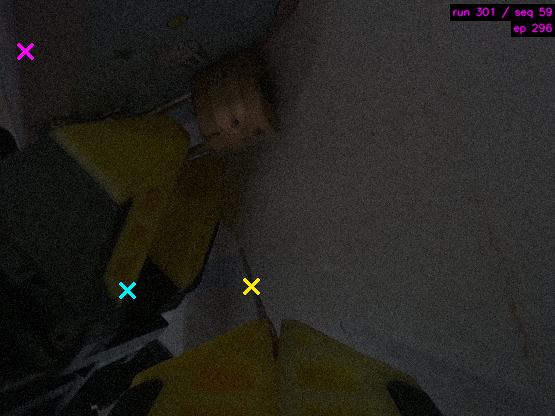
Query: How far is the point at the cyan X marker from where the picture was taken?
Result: The estimated depth of the point at the cyan X marker from the camera is 119 millimeters.
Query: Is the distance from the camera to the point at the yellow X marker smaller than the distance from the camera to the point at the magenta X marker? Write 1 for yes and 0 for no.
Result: 0
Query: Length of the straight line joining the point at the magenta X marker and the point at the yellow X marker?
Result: Straight-line distance, the point at the magenta X marker to the point at the yellow X marker: 124 millimeters.
